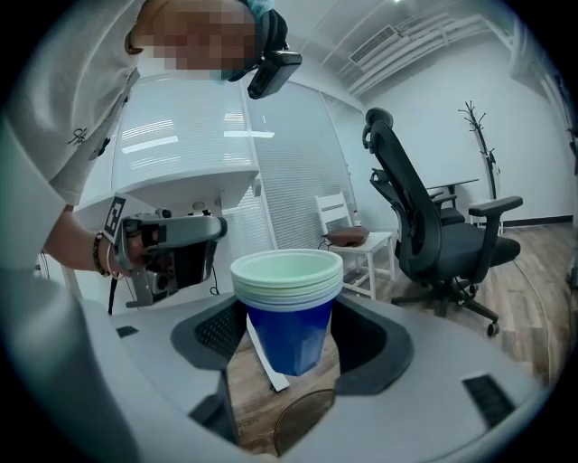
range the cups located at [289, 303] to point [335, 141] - 72.3 inches
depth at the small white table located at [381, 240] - 34.4 inches
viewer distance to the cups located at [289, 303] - 2.3 inches
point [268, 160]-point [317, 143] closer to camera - Point [268, 160]
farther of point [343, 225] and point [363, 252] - Point [343, 225]
